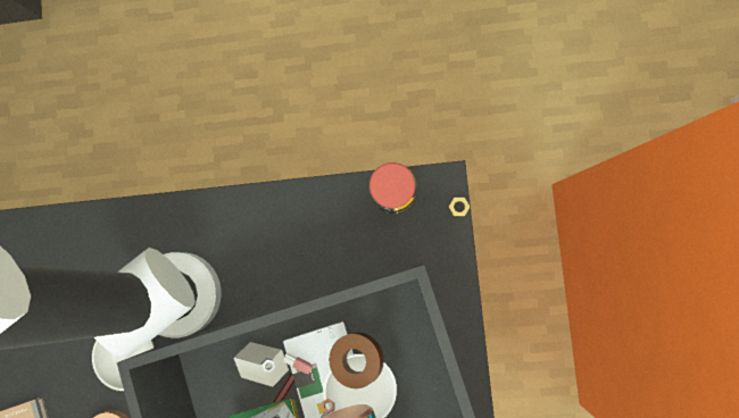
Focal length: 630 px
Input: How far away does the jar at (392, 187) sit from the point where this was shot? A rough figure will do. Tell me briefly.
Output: The depth of the jar at (392, 187) is 83 cm.
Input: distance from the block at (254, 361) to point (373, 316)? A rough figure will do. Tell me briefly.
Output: Taking depth into account, the block at (254, 361) and point (373, 316) are 18 cm apart.
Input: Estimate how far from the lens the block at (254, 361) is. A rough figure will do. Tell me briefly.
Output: Relative to the camera, the block at (254, 361) sits at a depth of 86 cm.
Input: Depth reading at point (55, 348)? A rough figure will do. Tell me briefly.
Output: Point (55, 348) has a depth from the camera of 94 cm.
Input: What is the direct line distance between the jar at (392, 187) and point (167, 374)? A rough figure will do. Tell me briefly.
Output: As the crow flies, the jar at (392, 187) to point (167, 374) is 41 cm.
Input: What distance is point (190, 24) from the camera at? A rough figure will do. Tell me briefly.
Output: The distance between the lens and point (190, 24) is 173 cm.
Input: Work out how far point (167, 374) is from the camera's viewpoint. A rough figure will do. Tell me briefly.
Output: The camera is separated from point (167, 374) by 87 cm.
